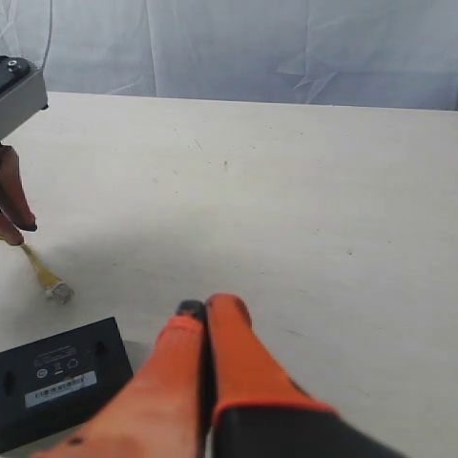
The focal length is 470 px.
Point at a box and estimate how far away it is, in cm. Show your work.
Location: (55, 383)
Endpoints: (38, 339), (68, 429)
Size in pixels = sqrt((68 - 38)**2 + (429 - 339)**2) = 95 px
Actual size ~ 5.9 cm
Distance = focal length * actual size / size in pixels = 470 * 5.9 / 95 = 29.2 cm
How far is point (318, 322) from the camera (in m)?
0.339
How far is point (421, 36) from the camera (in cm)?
68.4
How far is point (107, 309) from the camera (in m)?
0.356
